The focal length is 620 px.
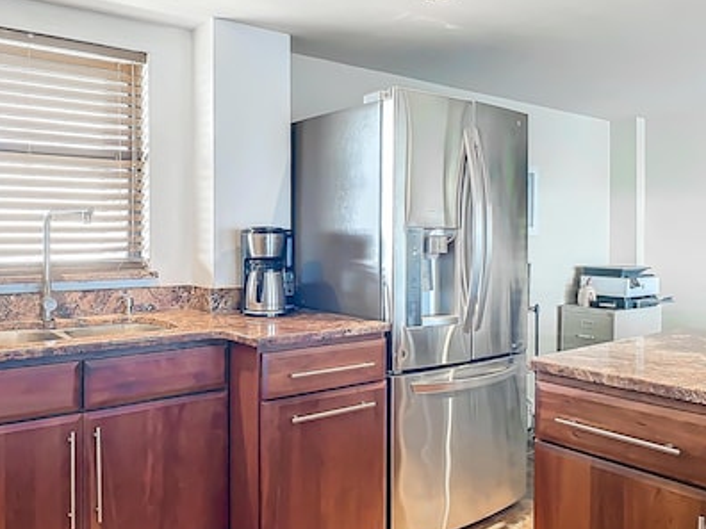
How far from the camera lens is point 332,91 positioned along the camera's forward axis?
3344mm

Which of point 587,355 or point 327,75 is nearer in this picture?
point 587,355

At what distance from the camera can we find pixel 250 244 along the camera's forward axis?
103 inches

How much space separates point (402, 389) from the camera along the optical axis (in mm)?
2501

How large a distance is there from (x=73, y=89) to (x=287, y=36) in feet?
3.23

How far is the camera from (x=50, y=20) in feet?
7.72

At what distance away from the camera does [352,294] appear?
260 cm

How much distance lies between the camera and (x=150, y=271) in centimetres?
267

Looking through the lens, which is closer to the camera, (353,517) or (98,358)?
(98,358)

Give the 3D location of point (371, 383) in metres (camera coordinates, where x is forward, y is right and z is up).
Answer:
(2.43, 0.07, -0.45)

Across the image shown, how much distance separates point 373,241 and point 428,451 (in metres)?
0.88

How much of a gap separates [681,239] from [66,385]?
4438 mm

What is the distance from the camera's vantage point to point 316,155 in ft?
9.09

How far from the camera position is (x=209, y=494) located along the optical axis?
2.22m

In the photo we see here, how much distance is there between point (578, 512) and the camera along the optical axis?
5.58 feet

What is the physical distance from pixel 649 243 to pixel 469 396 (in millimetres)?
2986

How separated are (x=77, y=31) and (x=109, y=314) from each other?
3.85 ft

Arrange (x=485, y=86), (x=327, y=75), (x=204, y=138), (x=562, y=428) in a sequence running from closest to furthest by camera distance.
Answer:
(x=562, y=428) < (x=204, y=138) < (x=327, y=75) < (x=485, y=86)

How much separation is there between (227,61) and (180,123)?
1.14 feet

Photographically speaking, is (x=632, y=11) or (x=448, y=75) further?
(x=448, y=75)

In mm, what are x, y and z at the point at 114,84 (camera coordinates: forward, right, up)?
(2565, -1023, 773)

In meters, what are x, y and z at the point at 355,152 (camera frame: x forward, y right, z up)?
(2.57, 0.01, 0.47)

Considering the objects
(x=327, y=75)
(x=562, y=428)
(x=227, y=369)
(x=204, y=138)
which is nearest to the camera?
(x=562, y=428)
